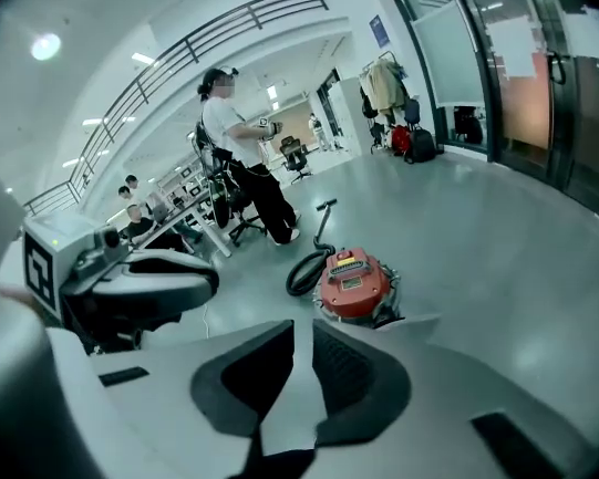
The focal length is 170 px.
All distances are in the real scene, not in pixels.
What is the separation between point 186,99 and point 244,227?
106.86 inches

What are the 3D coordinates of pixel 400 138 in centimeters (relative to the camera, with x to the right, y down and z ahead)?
(147.2, -147.4, 200.8)

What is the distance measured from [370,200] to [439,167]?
108.1cm

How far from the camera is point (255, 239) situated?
2080 mm

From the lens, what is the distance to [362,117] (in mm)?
2936

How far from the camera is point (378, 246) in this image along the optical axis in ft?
3.823

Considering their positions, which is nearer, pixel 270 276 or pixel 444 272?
pixel 444 272

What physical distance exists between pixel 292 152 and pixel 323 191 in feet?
6.873

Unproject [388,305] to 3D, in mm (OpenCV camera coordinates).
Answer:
(258, 195, 438)

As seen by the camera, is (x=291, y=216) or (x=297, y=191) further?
(x=297, y=191)

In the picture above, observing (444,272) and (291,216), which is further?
(291,216)

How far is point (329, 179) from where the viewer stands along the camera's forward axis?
8.982 ft

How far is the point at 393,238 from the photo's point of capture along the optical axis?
3.795 ft

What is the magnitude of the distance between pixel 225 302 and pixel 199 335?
35.8 centimetres

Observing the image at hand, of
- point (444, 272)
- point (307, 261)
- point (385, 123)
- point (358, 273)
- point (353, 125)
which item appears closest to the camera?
point (358, 273)

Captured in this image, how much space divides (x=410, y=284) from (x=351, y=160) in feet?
9.774

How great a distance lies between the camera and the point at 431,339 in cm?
58.0

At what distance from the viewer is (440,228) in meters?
1.017

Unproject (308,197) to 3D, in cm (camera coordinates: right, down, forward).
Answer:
(13.3, -63.4, 246.9)

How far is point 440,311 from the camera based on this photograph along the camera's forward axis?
25.60 inches

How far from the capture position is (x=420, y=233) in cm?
107.0

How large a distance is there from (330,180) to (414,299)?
7.572 ft

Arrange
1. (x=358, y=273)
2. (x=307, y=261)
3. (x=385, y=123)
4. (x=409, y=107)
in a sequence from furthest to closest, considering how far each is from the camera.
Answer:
1. (x=385, y=123)
2. (x=409, y=107)
3. (x=307, y=261)
4. (x=358, y=273)
